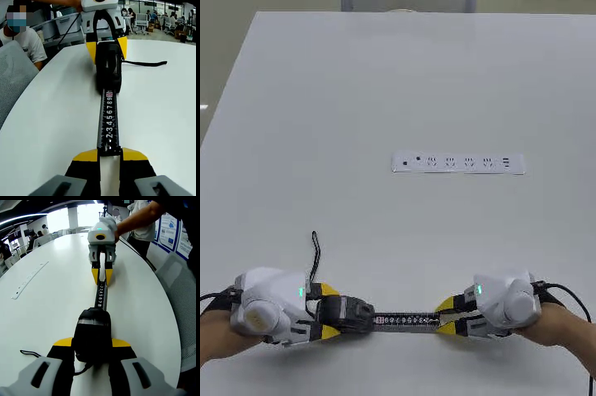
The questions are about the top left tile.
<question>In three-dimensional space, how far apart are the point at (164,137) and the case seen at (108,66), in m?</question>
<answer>~0.14 m</answer>
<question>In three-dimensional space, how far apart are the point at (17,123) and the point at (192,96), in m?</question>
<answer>~0.37 m</answer>
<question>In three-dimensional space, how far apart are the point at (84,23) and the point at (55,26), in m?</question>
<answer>~1.30 m</answer>
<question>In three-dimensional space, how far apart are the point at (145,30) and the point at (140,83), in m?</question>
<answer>~4.57 m</answer>
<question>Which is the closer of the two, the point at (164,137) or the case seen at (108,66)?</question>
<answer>the point at (164,137)</answer>
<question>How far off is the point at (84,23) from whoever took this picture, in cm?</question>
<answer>~20 cm</answer>
